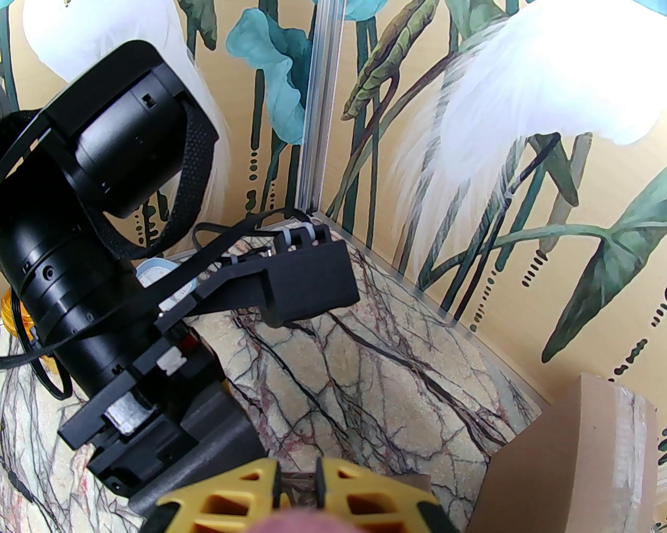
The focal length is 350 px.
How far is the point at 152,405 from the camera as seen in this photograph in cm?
10.3

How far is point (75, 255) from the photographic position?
0.119 m

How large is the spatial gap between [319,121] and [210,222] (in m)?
0.269

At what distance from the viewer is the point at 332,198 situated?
658 millimetres

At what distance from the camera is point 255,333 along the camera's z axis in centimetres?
42.7

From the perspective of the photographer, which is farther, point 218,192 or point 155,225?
point 218,192

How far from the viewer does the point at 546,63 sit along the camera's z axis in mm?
253

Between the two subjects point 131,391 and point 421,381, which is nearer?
point 131,391

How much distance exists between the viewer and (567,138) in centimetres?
27.2

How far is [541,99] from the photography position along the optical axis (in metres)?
0.280

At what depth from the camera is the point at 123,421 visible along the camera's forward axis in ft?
0.320

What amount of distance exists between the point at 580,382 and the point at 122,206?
0.328 metres

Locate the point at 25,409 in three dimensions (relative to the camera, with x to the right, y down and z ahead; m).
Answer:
(-0.327, 0.166, 0.284)

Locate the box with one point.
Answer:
(573, 457)

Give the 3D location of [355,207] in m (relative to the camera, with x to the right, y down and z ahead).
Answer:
(0.099, -0.111, 0.615)

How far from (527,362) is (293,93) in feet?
1.866

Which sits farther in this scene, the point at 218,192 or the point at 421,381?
the point at 218,192

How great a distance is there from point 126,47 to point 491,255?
1.490 ft
